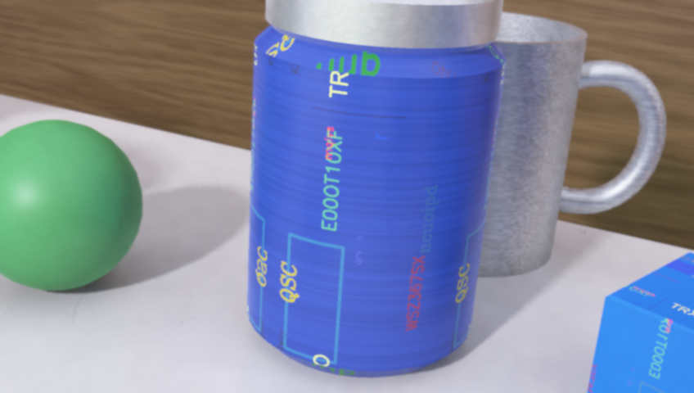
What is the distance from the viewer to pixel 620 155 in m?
0.70

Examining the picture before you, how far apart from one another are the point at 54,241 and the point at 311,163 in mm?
90

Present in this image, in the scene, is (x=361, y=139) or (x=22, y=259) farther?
(x=22, y=259)

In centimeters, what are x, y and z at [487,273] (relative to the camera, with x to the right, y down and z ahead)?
(5.2, 2.9, 33.2)

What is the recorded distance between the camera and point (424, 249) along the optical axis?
245 mm

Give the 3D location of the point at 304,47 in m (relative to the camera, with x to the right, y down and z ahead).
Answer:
(-0.011, -0.039, 0.233)

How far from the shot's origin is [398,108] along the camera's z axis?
0.746 feet

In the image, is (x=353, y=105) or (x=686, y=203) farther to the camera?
(x=686, y=203)

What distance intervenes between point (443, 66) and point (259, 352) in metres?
0.11

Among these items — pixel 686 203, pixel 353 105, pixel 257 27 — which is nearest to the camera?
pixel 353 105

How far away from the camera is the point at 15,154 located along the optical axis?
27.4 cm

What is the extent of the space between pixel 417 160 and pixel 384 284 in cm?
3.7

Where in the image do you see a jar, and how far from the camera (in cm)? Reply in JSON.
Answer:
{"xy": [371, 178], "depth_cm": 23.4}

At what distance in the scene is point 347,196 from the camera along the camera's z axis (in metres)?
0.24

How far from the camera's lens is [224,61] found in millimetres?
835

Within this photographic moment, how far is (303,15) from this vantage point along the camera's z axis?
0.23 meters

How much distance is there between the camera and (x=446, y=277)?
9.98 inches

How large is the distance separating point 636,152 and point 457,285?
0.13m
